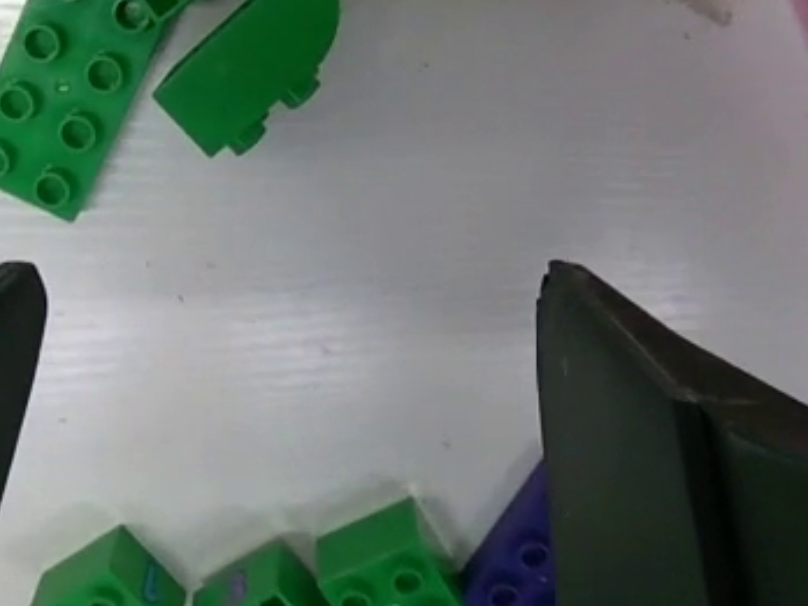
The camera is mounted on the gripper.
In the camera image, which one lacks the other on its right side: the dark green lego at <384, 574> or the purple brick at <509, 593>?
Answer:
the purple brick
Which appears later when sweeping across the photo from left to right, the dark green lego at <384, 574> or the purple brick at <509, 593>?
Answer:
the purple brick
